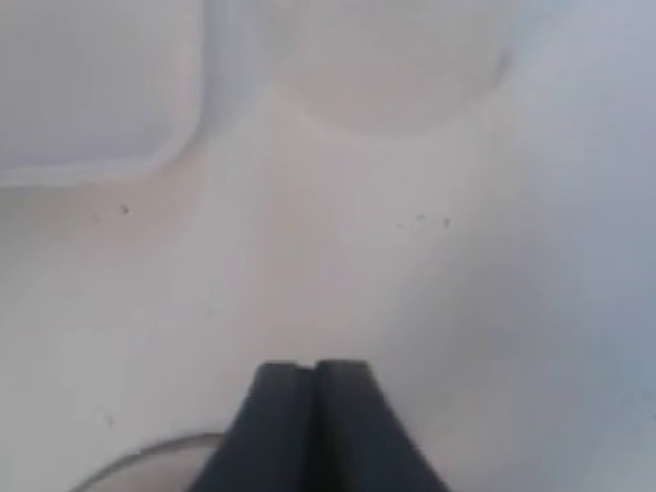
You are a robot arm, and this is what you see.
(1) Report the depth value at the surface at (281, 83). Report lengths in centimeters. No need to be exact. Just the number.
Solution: 36
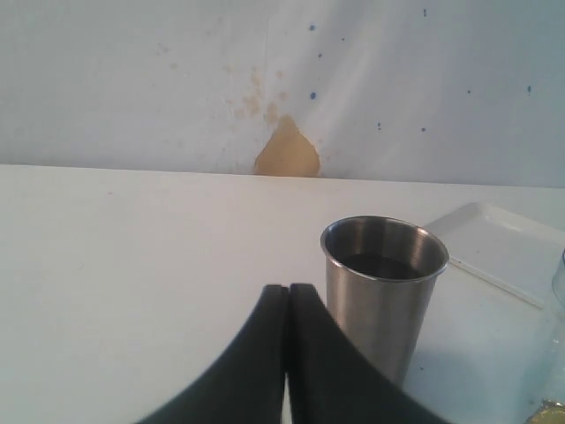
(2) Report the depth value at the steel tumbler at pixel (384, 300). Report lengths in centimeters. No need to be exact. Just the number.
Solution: 28
